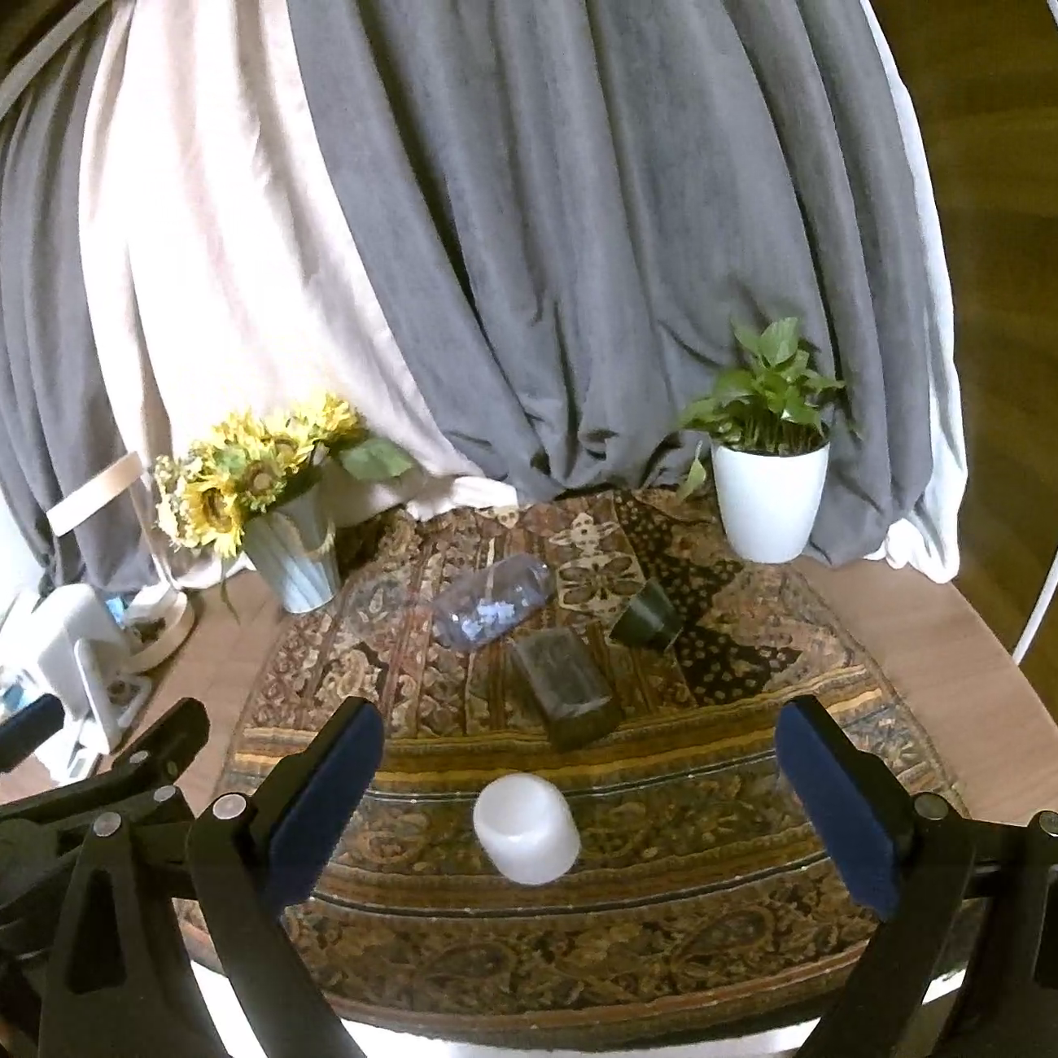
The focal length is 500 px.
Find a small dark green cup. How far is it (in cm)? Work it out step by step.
Location: (644, 615)
Opposite edges: (634, 648), (667, 597)
Apparent size = √((667 − 634)² + (648 − 597)²) = 61 px
True size ≈ 5.8 cm
Depth = focal length × true size / apparent size = 500 × 5.8 / 61 = 47.5 cm
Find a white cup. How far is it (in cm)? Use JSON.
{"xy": [526, 827], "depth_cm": 28.2}
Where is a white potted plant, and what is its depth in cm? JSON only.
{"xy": [767, 496], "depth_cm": 51.3}
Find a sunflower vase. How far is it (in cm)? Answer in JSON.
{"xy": [291, 554], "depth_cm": 55.6}
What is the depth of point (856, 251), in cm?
35.8
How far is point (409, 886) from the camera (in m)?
0.30
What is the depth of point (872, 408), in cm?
43.7
